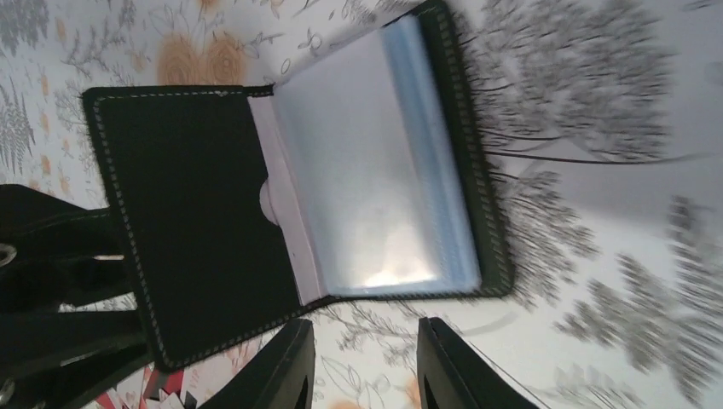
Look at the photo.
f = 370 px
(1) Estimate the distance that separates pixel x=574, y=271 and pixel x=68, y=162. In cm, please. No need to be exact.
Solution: 38 cm.
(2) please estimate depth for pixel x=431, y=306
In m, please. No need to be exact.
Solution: 0.15 m.
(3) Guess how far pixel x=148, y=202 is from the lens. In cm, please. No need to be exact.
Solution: 13 cm.
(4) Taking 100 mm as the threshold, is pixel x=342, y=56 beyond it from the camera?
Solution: Yes.
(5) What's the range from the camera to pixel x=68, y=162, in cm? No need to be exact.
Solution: 31 cm.
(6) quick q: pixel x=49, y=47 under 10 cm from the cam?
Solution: No.
